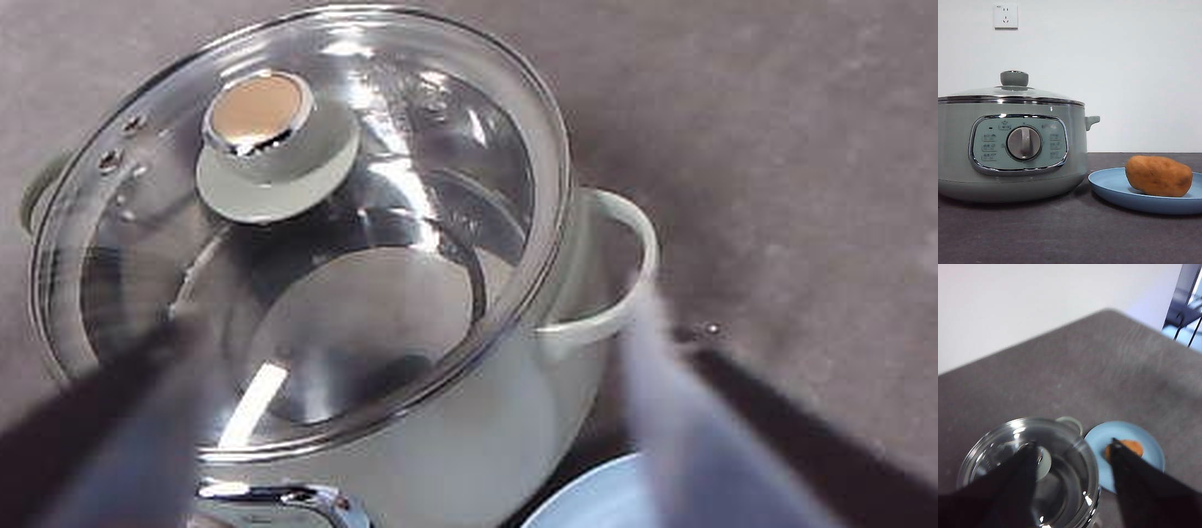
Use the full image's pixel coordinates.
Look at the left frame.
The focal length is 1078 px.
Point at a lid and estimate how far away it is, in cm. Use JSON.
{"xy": [385, 203], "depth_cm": 56.9}
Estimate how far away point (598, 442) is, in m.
0.502
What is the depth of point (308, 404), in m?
0.511
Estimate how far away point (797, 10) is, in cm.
66.2
